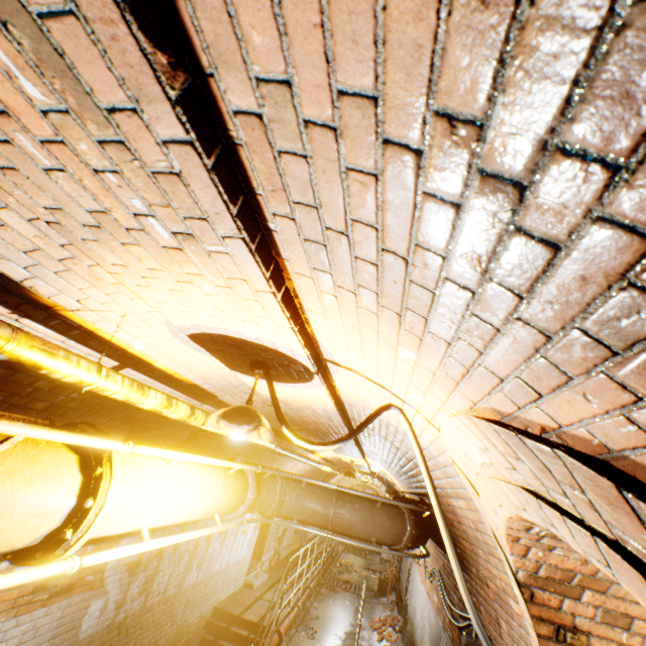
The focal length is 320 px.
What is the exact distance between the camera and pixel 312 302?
57.7 inches

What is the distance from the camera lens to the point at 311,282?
1297mm

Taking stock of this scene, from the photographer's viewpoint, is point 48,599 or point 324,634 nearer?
point 48,599

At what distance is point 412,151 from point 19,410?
10.4 ft

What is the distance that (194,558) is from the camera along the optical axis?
20.0 ft

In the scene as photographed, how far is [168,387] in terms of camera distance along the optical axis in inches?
122

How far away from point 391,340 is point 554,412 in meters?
0.62

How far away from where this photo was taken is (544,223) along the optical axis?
0.53 meters

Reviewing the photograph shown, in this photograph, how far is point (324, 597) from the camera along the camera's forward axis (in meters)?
12.4

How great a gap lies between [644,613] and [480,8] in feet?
8.60

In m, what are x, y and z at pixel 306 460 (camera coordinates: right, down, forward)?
(-0.36, 3.00, 7.02)

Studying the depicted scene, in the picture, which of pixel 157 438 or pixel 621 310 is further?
pixel 157 438

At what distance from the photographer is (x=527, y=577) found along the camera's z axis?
1.74 m

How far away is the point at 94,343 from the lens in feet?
7.32

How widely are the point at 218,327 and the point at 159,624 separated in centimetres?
650

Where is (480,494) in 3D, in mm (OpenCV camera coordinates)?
(796, 862, 1628)

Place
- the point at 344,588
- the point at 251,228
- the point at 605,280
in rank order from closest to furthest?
the point at 605,280 < the point at 251,228 < the point at 344,588

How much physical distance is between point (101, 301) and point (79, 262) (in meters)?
0.35

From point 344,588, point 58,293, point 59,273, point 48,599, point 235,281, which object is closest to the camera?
point 235,281

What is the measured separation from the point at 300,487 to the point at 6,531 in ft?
10.5

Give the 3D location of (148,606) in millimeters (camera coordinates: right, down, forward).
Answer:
(-2706, 4400, 5020)

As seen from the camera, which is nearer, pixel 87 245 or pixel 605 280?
pixel 605 280

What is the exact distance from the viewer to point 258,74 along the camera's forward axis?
631 millimetres
